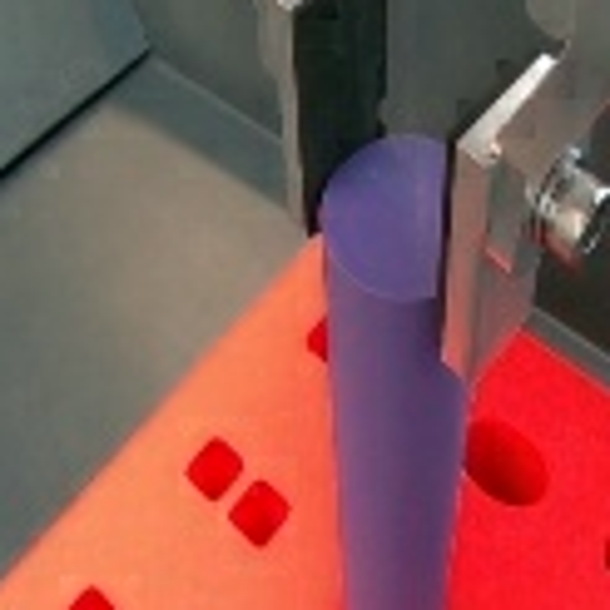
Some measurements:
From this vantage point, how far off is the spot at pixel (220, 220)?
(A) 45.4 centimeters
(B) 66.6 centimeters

(A)

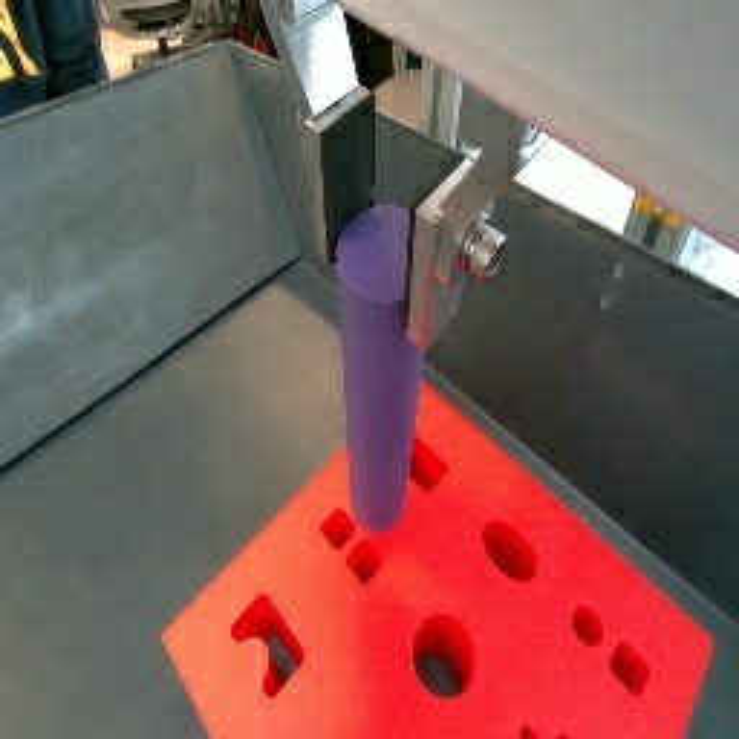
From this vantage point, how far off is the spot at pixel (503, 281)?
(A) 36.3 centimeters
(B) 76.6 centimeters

(A)

